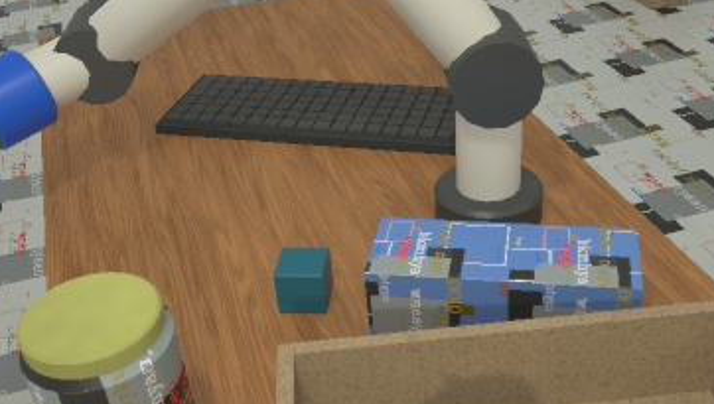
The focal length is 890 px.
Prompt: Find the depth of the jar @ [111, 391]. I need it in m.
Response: Roughly 0.498 m from the viewpoint.

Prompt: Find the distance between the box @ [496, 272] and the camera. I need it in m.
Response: 0.615 m or so.

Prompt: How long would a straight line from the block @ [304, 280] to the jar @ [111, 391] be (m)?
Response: Looks like 0.219 m.

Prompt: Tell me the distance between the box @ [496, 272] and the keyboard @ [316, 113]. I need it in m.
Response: They're about 0.406 m apart.

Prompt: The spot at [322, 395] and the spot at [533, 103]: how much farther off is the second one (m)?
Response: Looks like 0.120 m.

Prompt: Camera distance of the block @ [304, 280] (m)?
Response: Looks like 0.689 m.

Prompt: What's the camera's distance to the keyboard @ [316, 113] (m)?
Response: Maybe 0.967 m.

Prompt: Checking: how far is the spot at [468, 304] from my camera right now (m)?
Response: Maybe 0.625 m.

